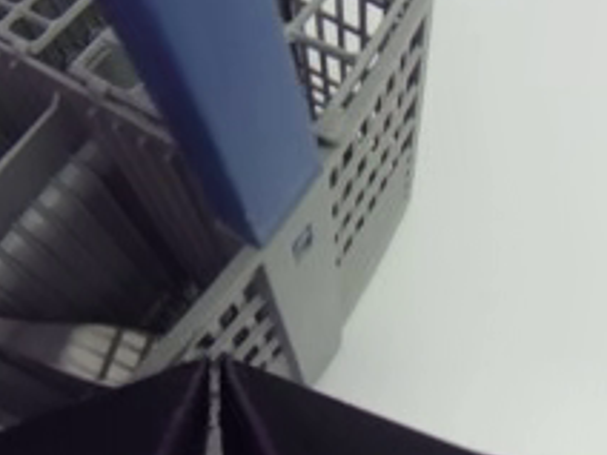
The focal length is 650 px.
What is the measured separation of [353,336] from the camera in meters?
0.221

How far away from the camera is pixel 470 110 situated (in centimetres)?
25.7

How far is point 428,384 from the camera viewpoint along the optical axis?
21.0 cm

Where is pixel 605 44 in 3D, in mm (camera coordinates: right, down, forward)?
(139, -81, 266)

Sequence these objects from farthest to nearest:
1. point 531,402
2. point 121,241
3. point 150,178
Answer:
point 531,402 > point 121,241 > point 150,178

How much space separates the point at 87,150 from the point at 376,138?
0.224 feet

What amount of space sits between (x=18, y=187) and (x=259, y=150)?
7.4cm

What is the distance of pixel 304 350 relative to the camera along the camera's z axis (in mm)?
151

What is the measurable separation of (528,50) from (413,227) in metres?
0.102

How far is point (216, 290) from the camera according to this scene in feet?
0.346

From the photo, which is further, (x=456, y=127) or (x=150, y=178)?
(x=456, y=127)

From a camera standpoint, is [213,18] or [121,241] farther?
[121,241]

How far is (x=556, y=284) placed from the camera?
22.1 cm

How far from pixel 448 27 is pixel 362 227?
5.82 inches

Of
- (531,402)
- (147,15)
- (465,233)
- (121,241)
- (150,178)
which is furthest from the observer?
(465,233)

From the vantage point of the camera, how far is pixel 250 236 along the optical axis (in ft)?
0.339

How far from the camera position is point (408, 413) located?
0.207 metres

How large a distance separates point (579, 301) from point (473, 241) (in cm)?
4.5

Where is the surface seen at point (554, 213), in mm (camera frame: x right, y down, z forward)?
(95, -5, 233)

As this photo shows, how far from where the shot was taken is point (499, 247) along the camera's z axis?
23.0 centimetres

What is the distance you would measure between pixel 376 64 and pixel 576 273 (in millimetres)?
139

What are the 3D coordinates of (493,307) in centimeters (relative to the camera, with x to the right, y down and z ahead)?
(6.7, 2.8, 22.0)

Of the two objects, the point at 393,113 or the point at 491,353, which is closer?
the point at 393,113
